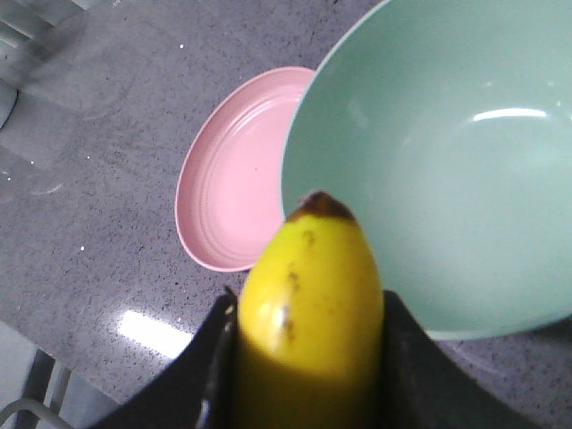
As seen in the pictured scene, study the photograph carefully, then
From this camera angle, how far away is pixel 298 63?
453 mm

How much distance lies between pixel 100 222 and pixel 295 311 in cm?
55.2

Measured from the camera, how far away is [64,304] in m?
0.557

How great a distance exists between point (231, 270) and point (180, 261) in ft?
0.336

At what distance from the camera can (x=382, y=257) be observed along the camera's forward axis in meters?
0.272

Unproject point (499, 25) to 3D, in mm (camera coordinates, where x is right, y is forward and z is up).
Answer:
(120, 254, 103)

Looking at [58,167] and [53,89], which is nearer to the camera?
[58,167]

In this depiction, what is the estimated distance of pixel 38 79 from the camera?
41.36 inches

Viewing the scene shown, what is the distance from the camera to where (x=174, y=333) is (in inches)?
16.14

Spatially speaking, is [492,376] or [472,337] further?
[492,376]

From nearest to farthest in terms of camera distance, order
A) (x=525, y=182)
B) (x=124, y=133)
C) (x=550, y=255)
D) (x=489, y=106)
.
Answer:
(x=550, y=255)
(x=525, y=182)
(x=489, y=106)
(x=124, y=133)

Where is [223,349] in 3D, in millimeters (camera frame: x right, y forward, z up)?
(-13, 87, -28)

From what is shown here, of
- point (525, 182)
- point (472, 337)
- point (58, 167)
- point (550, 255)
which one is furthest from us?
point (58, 167)

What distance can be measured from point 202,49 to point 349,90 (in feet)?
1.218

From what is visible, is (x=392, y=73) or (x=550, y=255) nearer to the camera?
(x=550, y=255)

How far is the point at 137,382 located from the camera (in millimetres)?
416

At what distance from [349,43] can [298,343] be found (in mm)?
227

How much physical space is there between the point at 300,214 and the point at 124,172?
1.778ft

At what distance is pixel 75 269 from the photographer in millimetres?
575

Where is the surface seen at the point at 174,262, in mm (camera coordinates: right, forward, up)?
(-118, 451, -59)

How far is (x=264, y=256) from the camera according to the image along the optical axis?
106mm

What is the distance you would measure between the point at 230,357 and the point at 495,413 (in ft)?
0.164

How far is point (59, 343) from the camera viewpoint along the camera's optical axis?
1.733 ft
